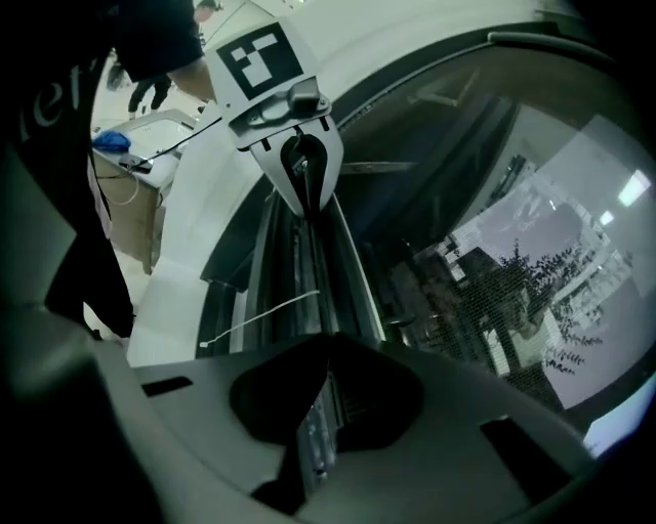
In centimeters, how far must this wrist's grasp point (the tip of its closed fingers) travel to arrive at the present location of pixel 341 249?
8.2

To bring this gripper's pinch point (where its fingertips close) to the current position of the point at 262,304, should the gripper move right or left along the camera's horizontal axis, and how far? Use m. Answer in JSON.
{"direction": "left", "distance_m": 0.070}

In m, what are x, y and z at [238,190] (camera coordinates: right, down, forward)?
(-0.281, -0.203, 0.421)

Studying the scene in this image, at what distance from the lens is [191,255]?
1.901ft

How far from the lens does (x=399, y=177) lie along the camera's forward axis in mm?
396

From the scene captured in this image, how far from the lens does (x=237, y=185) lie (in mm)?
407

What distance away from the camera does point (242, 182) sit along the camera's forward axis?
1.325 ft

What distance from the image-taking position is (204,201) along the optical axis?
1.353 ft

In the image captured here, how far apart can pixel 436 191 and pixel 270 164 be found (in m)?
0.52

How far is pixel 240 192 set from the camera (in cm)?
42.8

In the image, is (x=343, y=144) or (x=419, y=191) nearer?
(x=343, y=144)

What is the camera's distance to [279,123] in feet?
0.40

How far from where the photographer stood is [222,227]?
1.679ft

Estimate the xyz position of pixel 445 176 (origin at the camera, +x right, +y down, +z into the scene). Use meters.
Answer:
(0.368, -0.252, 0.388)

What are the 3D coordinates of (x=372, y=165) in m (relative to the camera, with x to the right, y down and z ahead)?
(0.115, -0.238, 0.363)

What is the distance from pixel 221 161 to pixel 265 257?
0.36 m

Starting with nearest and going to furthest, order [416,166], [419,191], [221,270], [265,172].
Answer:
[265,172], [416,166], [419,191], [221,270]

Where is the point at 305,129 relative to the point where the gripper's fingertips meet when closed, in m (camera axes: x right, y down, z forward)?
(-0.017, -0.184, 0.026)

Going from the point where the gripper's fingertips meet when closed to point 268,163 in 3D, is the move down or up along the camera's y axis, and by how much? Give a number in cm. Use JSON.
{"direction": "up", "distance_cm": 15.0}

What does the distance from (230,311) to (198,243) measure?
347 mm

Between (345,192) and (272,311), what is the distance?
37.3cm

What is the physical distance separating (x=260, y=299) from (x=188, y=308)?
0.71m

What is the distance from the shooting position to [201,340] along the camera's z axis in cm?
50.8

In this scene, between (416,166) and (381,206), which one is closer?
(416,166)

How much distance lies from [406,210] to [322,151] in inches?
16.94

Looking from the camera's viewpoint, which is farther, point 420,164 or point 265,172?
point 420,164

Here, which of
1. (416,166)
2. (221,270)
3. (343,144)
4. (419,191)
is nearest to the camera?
(343,144)
